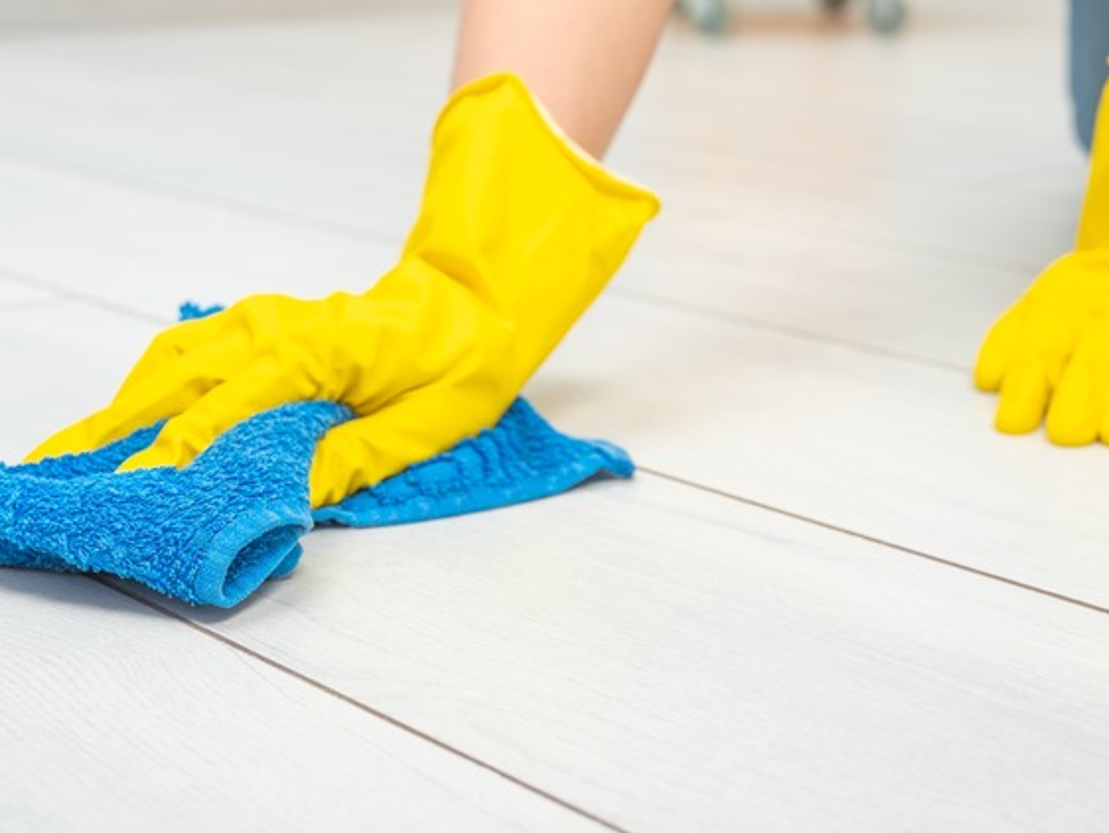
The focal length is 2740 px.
Query: Which is further into the scene, the blue microfiber cloth or pixel 604,4?
a. the blue microfiber cloth b. pixel 604,4
Result: b
Query: How far away does the yellow rubber glove seen at 415,316 sit from the point where this was shot?
a. 17.6 cm b. 31.7 cm c. 57.0 cm d. 102.6 cm
Result: d
Query: I want to know how far pixel 68,599 is from the camera.
a. 49.2 cm b. 92.0 cm
Result: b
Query: What depth does the camera see pixel 109,496 at?
a. 197.1 cm b. 92.4 cm
Result: b
Query: What's the distance to pixel 506,539 from the camera position?
a. 98.3 cm b. 197.3 cm
Result: a
Query: dist the yellow rubber glove seen at 415,316 to the blue microfiber cloth seen at 210,498?
a. 14.0 cm b. 49.6 cm c. 93.3 cm d. 26.4 cm
Result: a
